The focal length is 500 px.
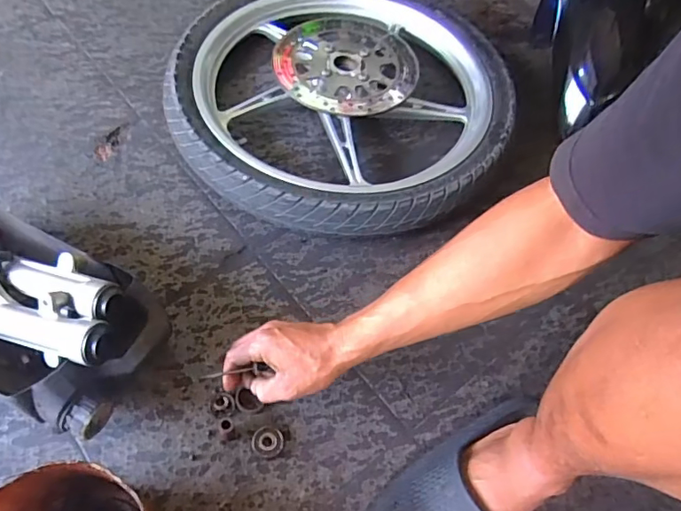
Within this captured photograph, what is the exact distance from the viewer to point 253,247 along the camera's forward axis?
66.8 centimetres

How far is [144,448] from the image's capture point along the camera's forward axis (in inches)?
20.29

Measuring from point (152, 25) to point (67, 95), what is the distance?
0.209 meters

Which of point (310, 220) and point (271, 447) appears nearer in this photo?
point (271, 447)

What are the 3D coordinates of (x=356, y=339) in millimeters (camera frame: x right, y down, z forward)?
(14, 81, 476)

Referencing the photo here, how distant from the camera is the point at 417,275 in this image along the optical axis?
469 mm

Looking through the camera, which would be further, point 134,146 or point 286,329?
point 134,146

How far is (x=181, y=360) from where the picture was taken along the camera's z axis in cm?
57.2

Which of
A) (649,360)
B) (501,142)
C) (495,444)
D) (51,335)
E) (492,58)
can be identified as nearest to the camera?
(649,360)

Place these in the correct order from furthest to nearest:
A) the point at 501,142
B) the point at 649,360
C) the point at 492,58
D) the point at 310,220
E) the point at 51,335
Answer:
the point at 492,58 > the point at 501,142 > the point at 310,220 > the point at 51,335 > the point at 649,360

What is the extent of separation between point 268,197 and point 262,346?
224 millimetres

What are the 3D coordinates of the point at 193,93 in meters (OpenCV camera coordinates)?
(-0.215, -0.232, 0.722)

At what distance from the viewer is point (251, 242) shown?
26.44 inches

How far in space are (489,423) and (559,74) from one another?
63.1 centimetres

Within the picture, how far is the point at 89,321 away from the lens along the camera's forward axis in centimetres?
45.4

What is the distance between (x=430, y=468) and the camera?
0.519 m

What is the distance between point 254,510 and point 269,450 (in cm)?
6.2

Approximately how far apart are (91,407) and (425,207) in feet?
1.487

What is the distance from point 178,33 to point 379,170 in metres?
0.441

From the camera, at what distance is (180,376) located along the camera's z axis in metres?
0.563

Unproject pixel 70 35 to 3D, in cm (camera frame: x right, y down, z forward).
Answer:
(-46.6, -37.7, 84.4)

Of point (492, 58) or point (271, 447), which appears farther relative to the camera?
point (492, 58)

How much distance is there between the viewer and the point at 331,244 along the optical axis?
2.250 feet
